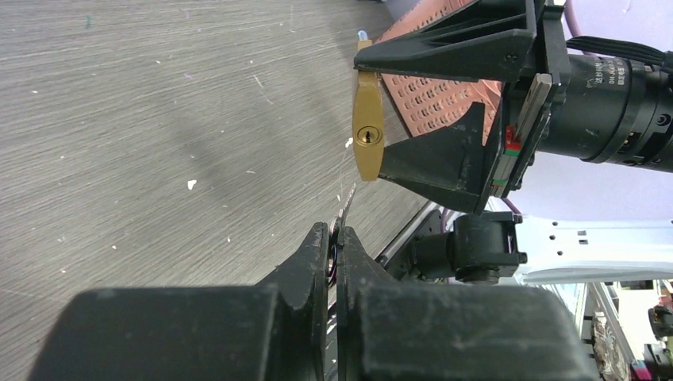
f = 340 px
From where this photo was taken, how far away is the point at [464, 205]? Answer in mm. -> 215 millimetres
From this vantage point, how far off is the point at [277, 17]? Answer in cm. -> 44.7 centimetres
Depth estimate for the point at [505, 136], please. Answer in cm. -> 18.1 centimetres
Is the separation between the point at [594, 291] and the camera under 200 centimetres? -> yes
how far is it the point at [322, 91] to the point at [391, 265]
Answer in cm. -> 25.4 centimetres
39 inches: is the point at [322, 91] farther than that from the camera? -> no
